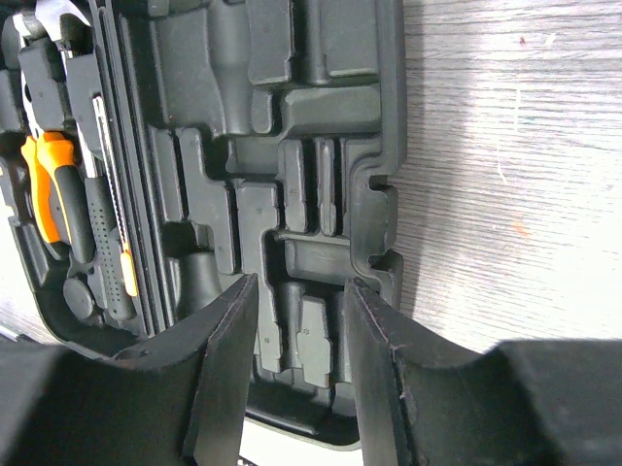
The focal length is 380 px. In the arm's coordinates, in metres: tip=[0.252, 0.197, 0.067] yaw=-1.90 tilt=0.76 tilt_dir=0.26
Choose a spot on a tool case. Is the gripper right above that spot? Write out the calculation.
Tool case: pixel (245, 118)
Where the gripper would land: (345, 252)
Gap right in the picture ≈ -0.053 m
Gap up in the picture ≈ 0.064 m
Picture right, in the arm's axes = (cos(yaw), sin(yaw)) = (cos(-1.90), sin(-1.90)) = (-0.323, -0.946)
Picture up, in the arm's axes = (-sin(yaw), cos(yaw)) = (0.946, -0.323)
Move = gap right * picture right + gap up * picture up = -0.053 * (-0.323, -0.946) + 0.064 * (0.946, -0.323) = (0.078, 0.029) m
Target = tip + move = (0.252, 0.197) + (0.078, 0.029) = (0.330, 0.226) m
Length of the move = sqrt(0.078^2 + 0.029^2) = 0.083 m
Lined up (within 0.02 m)? 0.083 >= 0.02, so no
